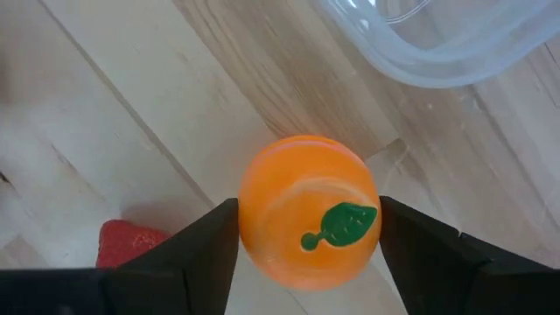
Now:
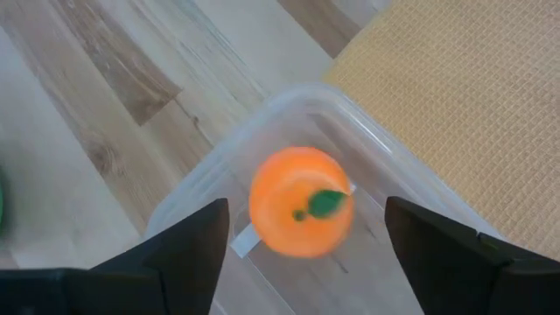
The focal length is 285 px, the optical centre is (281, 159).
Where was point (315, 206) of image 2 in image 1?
moved
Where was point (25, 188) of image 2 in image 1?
out of view
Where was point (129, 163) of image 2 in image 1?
out of view
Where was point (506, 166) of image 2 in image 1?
out of view
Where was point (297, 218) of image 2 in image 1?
moved
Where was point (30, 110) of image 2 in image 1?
out of view
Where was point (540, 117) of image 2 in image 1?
out of view
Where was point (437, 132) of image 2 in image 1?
out of view
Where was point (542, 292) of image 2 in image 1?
on the gripper
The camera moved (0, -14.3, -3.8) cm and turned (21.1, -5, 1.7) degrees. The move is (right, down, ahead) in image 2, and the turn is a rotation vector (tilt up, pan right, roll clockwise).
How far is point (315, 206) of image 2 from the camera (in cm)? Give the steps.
In image 1: it moved, so can't triangulate
Depth by eye ≈ 12.9 cm
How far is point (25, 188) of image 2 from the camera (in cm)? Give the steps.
In image 1: out of view, so can't triangulate
Depth by eye ≈ 20.9 cm
